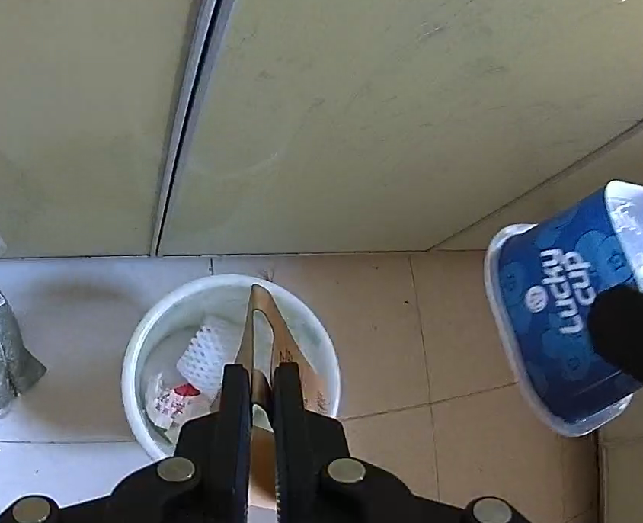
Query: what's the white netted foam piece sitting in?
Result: the round white bin
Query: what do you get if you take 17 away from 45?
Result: it's 28
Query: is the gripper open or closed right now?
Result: nearly closed, holding something brown
Query: what depth is the tiled floor at <416, 304> at
Result: ~59.1cm
Query: I'd like the distance from the camera to point <87, 336>.
Result: ~43.2cm
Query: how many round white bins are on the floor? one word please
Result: one
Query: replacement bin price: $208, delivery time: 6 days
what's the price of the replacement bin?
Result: the replacement bin costs $208.
Query: What's the camera's distance to the white round bin at <142, 335>?
Result: ~32.9cm
Query: Can you tell if point <206, 60> is more than 9.6cm away from the camera? Answer yes or no.
Result: yes
